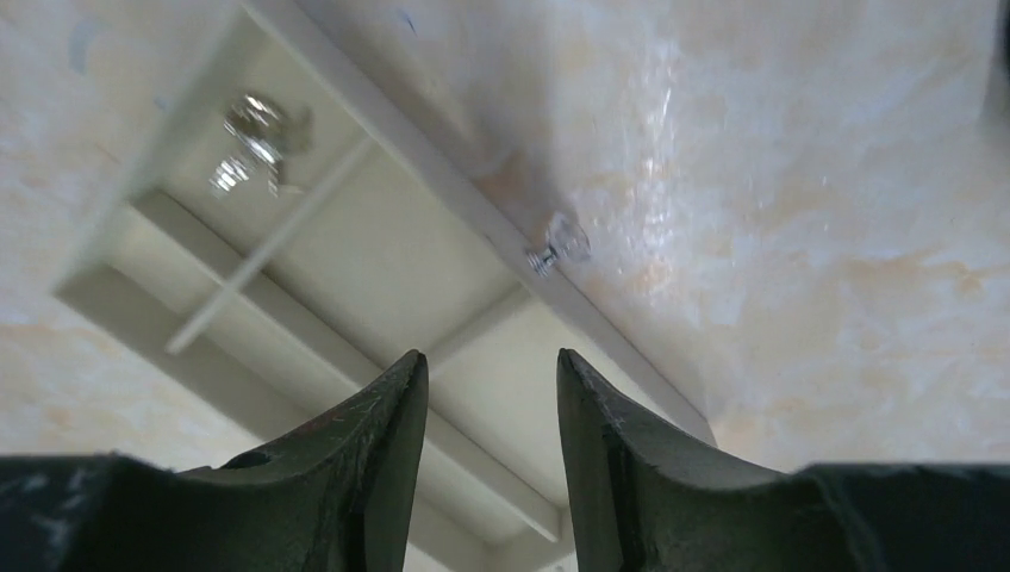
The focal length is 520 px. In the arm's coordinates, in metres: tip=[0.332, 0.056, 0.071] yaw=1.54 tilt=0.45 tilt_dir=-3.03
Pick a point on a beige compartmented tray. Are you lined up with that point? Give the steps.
Beige compartmented tray: pixel (272, 294)
Spot straight below the gripper: (504, 284)
Offset right in the picture ≈ -0.095 m
Offset up in the picture ≈ -0.008 m
Picture right, in the arm's axes = (cos(yaw), sin(yaw)) = (cos(1.54), sin(1.54)) = (0.031, 1.000)
Picture up, in the arm's axes = (-sin(yaw), cos(yaw)) = (-1.000, 0.031)
Move = offset right × picture right + offset up × picture up = -0.095 × (0.031, 1.000) + (-0.008) × (-1.000, 0.031) = (0.005, -0.095) m
Goal = tip + move = (0.332, 0.056) + (0.005, -0.095) = (0.337, -0.039) m
Distance to move = √(0.005² + (-0.095)²) = 0.095 m
Lined up (within 0.02 m)? 0.095 ≥ 0.02, so no
